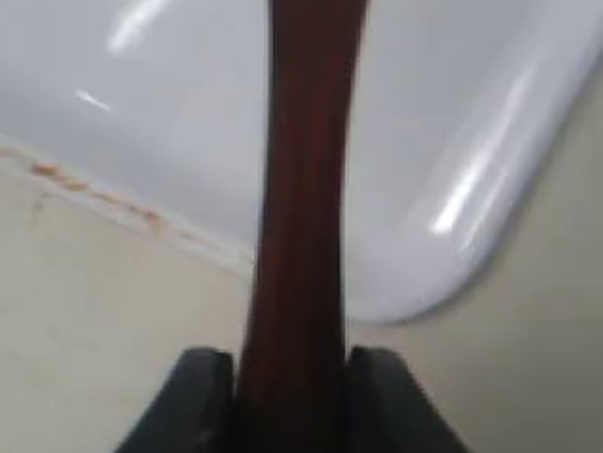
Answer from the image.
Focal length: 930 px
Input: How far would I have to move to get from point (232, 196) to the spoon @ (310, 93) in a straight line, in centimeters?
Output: Approx. 12.4 cm
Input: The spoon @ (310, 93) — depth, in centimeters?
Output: Approx. 9.1 cm
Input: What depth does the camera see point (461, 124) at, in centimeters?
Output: Approx. 23.4 cm
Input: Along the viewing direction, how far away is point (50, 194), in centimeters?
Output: Approx. 20.0 cm
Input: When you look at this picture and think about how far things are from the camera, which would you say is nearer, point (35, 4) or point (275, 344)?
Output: Point (275, 344)
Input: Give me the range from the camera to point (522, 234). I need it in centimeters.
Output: Approx. 25.1 cm
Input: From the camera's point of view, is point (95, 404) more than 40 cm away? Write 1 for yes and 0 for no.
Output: 0
